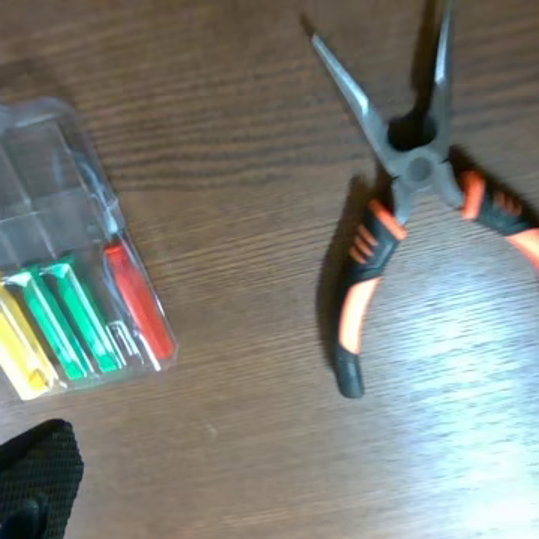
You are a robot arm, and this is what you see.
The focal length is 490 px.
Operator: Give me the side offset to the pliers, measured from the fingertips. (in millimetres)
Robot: 41 millimetres to the right to line up with the pliers.
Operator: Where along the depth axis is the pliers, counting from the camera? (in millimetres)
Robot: Depth: 183 millimetres.
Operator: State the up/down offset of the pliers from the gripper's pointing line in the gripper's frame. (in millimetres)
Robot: That's 29 millimetres up, gripper frame.
